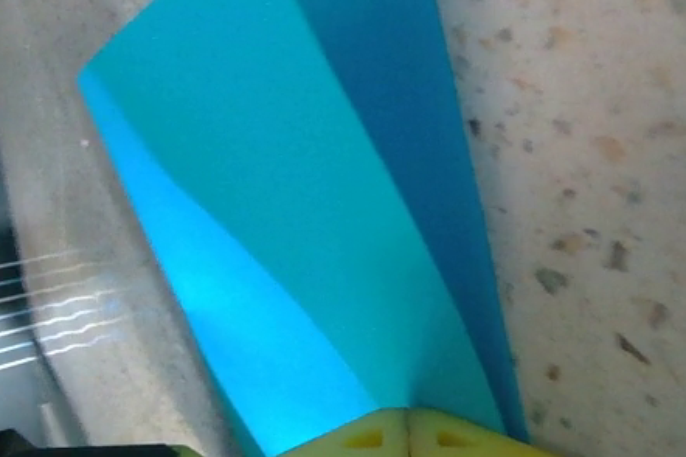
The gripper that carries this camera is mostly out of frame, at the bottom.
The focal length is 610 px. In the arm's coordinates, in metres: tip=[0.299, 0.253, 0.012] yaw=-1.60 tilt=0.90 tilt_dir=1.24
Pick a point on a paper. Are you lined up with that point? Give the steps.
Paper: at (300, 201)
Going straight down, the gripper lands at: (436, 428)
Error right in the picture ≈ -0.032 m
Error up in the picture ≈ 0.032 m
Picture right, in the arm's axes = (cos(yaw), sin(yaw)) = (cos(-1.60), sin(-1.60)) = (-0.029, -1.000)
Picture up, in the arm's axes = (-sin(yaw), cos(yaw)) = (1.000, -0.029)
Move = error right × picture right + error up × picture up = -0.032 × (-0.029, -1.000) + 0.032 × (1.000, -0.029) = (0.033, 0.031) m
Goal = tip + move = (0.299, 0.253) + (0.033, 0.031) = (0.332, 0.284) m
Length of the move = √(0.033² + 0.031²) = 0.045 m
Lined up (within 0.02 m)? 0.045 ≥ 0.02, so no
